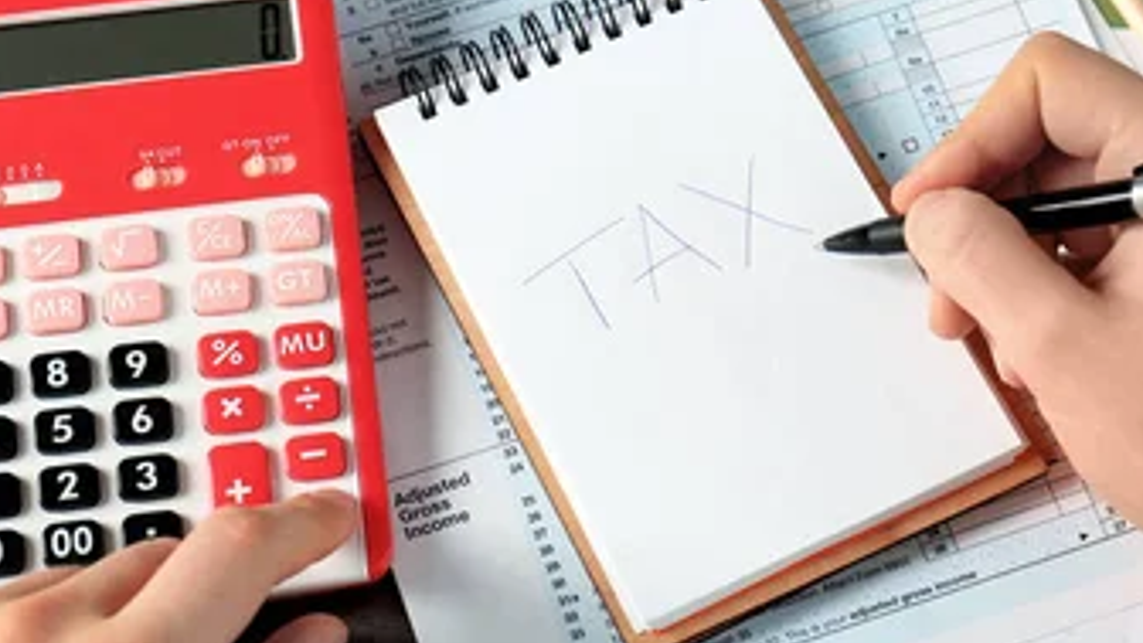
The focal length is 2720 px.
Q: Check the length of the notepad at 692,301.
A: Roughly 0.162 meters
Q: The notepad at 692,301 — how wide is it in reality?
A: Roughly 0.109 meters
